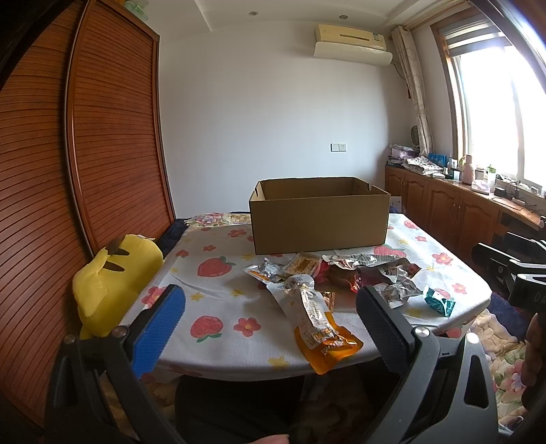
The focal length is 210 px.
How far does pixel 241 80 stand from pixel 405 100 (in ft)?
6.235

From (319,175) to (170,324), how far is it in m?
2.217

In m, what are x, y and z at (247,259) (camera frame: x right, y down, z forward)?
(-0.052, 0.070, 0.449)

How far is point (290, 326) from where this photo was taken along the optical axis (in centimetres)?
26.4

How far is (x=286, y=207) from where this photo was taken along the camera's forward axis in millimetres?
423

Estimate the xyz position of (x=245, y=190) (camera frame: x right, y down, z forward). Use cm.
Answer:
(-28.0, -38.7, 220.7)

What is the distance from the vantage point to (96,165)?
57.6cm

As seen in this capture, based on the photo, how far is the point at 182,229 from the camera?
1163mm

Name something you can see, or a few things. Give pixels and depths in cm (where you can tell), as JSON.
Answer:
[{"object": "orange-and-white pouch", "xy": [316, 323], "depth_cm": 23.8}, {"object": "wooden slatted wardrobe", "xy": [68, 171]}, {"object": "strawberry-print cloth", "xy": [218, 297], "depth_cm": 33.1}, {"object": "yellow plush toy", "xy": [114, 280], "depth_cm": 49.6}, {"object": "open brown cardboard box", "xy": [319, 219], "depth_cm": 43.2}, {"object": "blue candy wrapper", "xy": [439, 302], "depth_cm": 22.6}]

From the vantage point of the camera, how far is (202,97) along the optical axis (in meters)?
1.808

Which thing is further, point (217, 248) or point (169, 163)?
point (169, 163)

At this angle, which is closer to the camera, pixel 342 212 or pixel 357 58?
pixel 342 212

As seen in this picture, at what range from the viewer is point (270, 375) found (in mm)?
204

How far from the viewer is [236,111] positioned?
188.7 cm

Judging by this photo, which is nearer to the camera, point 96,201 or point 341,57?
point 96,201

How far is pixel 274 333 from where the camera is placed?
0.839ft

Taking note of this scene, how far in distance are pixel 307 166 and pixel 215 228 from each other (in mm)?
1696

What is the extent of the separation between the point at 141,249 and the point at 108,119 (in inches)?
23.36
